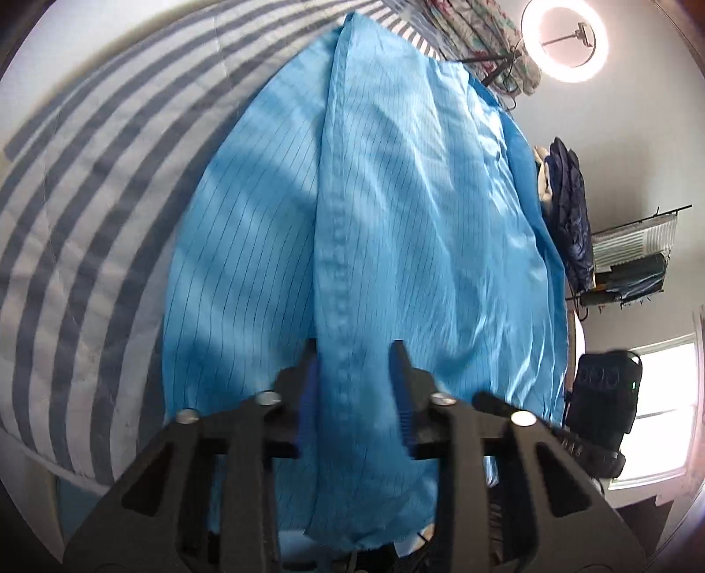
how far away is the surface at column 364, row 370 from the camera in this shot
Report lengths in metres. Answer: 0.13 m
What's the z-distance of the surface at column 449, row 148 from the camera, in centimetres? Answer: 23 cm
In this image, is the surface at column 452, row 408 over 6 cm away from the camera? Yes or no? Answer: yes
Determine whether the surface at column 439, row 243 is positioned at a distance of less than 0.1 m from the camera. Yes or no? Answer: no
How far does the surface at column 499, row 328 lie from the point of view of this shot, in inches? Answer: 11 in
